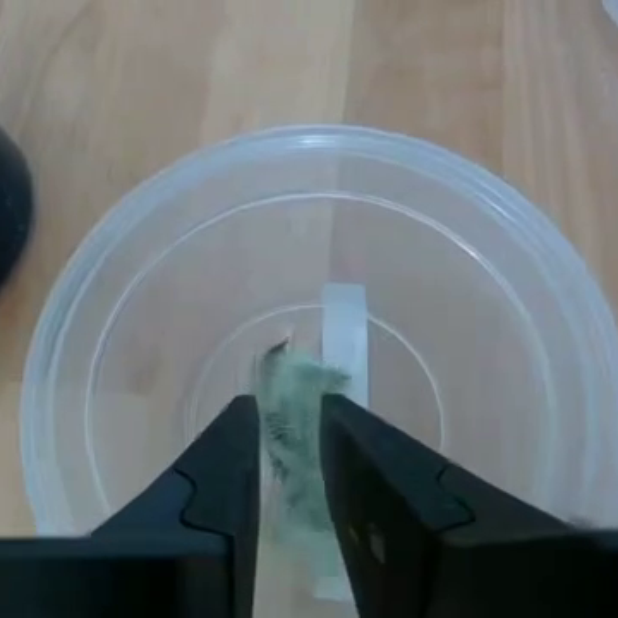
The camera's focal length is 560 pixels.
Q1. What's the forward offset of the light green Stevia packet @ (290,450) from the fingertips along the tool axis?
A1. 1.8 cm.

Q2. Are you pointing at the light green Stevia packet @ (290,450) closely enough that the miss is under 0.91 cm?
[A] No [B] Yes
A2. [A] No

